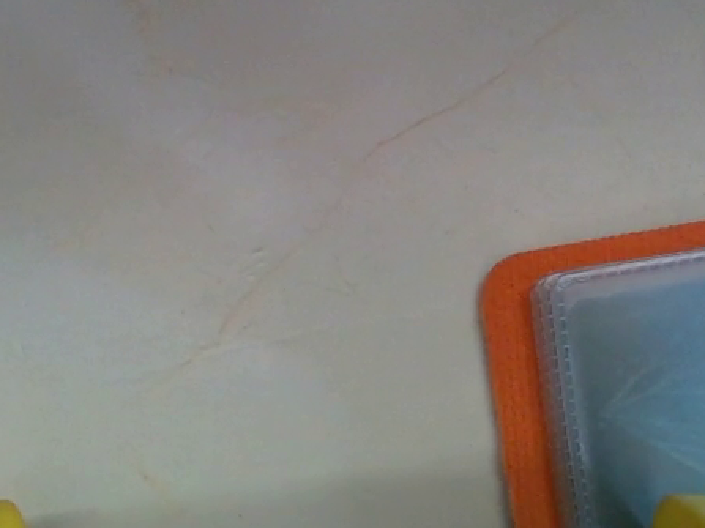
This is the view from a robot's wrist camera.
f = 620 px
(1) At what distance from the camera does the spot at (x=699, y=282) appear?
Solution: Around 9.8 cm.
(2) From where this photo was taken, how far away is the spot at (x=611, y=41)?
Solution: Around 10.1 cm.
(3) Depth to the spot at (x=287, y=418), please.
Solution: Around 10.0 cm.
